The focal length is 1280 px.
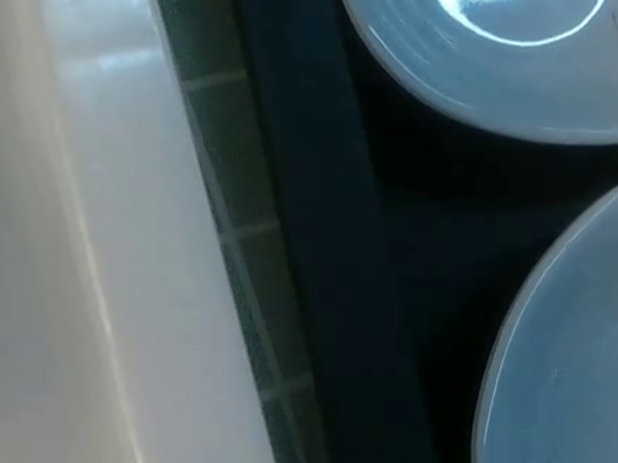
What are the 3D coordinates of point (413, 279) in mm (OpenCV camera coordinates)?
(26, 13, 338)

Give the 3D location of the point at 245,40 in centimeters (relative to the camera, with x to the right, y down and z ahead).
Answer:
(-1.5, -4.6, 30.6)

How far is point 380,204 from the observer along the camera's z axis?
310 millimetres

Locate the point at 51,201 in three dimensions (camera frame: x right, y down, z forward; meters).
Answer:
(-0.035, -0.004, 0.172)

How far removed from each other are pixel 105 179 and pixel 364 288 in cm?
14.4

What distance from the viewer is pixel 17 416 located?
0.717 feet

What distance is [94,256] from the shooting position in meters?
0.167

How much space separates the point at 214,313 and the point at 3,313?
0.058m

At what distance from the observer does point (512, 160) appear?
354 millimetres

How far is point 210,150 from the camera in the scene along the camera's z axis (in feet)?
1.051

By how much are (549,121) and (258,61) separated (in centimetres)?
7.5

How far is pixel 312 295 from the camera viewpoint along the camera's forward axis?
301 millimetres

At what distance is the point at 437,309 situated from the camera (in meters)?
0.340

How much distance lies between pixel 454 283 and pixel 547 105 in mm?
51

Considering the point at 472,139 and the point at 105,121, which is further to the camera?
the point at 472,139

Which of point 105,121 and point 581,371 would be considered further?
point 581,371

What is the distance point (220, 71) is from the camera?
323 millimetres

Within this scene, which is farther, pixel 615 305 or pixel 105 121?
pixel 615 305

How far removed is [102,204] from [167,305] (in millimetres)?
16

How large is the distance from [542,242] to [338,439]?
9.0cm

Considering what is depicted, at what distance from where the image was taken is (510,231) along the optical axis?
35.1cm
